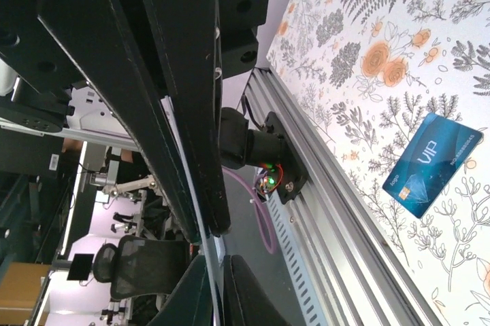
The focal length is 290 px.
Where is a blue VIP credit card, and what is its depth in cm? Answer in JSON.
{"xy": [443, 142], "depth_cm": 25.1}
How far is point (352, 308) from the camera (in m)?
0.312
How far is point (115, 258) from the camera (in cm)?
221.7
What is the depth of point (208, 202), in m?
0.082
